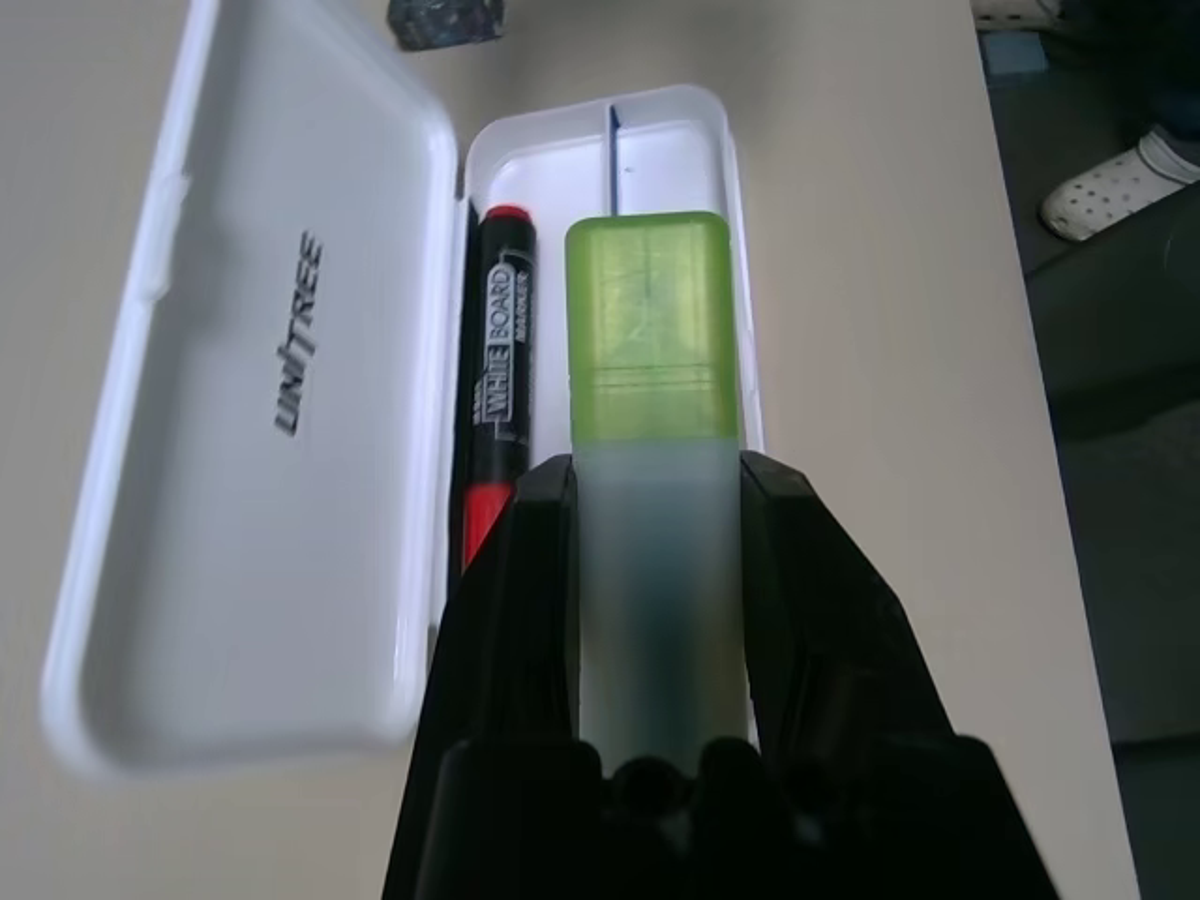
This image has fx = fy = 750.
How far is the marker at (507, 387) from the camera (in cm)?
22.0
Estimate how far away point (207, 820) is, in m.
0.200
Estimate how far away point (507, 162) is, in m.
0.248
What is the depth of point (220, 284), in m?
0.162
